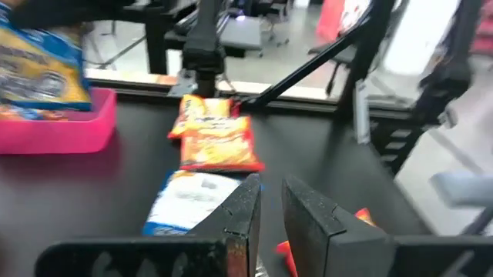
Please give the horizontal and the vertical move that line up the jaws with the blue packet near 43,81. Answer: 319 mm left / 12 mm up
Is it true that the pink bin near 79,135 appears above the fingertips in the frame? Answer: yes
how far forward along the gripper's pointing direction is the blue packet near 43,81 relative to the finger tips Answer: approximately 281 mm
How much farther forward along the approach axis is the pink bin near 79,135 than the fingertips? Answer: approximately 275 mm
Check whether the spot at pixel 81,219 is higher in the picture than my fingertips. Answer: no
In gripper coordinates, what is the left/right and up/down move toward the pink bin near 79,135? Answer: 280 mm left / 70 mm down
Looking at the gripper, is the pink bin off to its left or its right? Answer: left
